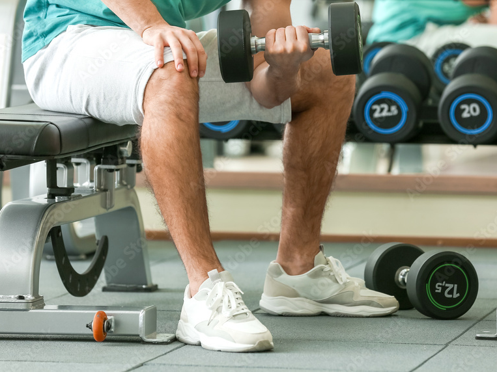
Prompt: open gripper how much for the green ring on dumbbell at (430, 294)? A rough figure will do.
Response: 0.1 m

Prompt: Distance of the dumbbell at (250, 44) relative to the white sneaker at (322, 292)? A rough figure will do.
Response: 0.6 m

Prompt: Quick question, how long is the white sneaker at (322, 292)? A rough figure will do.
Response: 0.3 m

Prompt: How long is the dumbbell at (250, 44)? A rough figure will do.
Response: 0.3 m

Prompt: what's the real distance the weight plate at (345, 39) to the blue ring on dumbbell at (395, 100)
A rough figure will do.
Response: 1.1 m

